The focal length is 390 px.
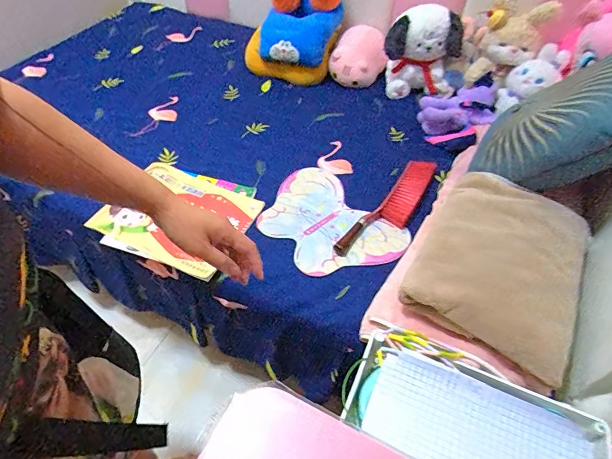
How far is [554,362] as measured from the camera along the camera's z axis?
61.3cm

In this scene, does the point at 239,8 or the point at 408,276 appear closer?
the point at 408,276

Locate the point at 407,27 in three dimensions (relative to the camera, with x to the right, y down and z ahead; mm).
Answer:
(337, -670, 1281)

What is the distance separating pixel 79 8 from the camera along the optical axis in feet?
6.44

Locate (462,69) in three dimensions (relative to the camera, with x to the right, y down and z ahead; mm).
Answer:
(509, -521, 1262)

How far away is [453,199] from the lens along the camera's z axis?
2.873ft

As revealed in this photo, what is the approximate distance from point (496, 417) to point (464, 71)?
108.6 cm

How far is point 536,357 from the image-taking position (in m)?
0.62

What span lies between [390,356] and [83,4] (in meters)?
2.28

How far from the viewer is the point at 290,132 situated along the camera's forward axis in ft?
4.50

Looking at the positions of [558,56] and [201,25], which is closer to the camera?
[558,56]

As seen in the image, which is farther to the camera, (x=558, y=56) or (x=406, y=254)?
(x=558, y=56)

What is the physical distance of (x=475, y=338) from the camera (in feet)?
2.19

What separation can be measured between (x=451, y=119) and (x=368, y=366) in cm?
84.9

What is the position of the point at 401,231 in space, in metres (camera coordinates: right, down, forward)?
(0.232, 0.006, 0.939)

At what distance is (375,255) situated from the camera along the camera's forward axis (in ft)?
2.94

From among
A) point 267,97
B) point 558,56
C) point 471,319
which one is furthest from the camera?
point 267,97

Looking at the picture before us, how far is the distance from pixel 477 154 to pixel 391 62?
549 millimetres

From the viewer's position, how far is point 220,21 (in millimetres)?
1766

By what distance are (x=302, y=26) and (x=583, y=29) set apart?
2.953 feet

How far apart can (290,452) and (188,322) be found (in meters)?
0.75

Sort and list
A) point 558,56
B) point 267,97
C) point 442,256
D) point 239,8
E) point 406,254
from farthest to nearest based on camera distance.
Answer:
point 239,8 > point 267,97 > point 558,56 > point 406,254 > point 442,256

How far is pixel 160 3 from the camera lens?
193.2cm
